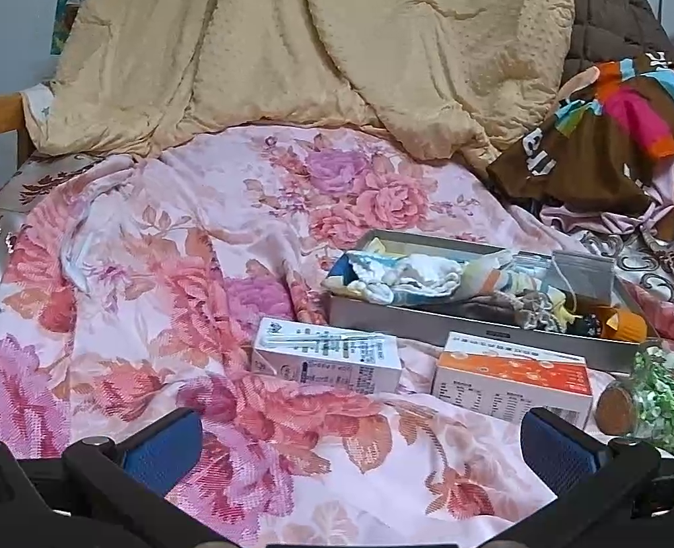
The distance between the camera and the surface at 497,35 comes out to 1035mm.
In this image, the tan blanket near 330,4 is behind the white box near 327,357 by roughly 696mm.
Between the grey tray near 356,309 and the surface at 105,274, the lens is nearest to the surface at 105,274.
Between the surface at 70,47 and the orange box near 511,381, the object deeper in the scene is the surface at 70,47.
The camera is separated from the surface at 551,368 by 375mm.
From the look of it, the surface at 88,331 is 284mm from the camera.
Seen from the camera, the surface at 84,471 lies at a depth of 79mm.
